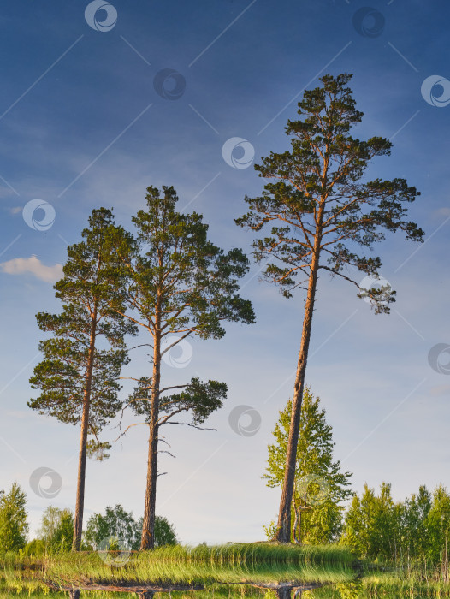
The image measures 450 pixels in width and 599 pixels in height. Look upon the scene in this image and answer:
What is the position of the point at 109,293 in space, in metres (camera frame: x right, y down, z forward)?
(-4.92, -0.24, 21.23)

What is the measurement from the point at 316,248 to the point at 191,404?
26.7 feet

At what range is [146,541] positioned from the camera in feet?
58.4

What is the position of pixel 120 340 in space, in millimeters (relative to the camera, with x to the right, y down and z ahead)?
(-5433, 2106, 25734)

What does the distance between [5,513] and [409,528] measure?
38259 millimetres

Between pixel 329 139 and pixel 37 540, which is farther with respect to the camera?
pixel 37 540

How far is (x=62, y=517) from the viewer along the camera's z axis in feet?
148

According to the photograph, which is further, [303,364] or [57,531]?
[57,531]

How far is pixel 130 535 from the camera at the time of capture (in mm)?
62406

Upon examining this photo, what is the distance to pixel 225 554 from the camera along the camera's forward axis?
1258 cm

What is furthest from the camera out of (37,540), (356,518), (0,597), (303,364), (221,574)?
(356,518)

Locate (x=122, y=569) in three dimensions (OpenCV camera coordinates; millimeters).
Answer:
(-2581, 6813, 12531)

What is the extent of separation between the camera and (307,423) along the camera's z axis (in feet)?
100

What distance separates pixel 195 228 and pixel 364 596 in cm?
1445

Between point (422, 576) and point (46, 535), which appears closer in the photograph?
point (422, 576)

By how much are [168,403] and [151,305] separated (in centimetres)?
407

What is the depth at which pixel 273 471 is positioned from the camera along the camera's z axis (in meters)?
30.4

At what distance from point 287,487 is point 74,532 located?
11.1 m

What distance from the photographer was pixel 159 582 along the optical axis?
11984 mm

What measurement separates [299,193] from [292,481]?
10.5 metres

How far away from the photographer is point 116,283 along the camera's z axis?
2100cm

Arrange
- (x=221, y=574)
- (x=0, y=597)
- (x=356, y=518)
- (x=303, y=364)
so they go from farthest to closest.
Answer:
(x=356, y=518) > (x=303, y=364) > (x=0, y=597) > (x=221, y=574)

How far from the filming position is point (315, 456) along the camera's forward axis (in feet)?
96.7
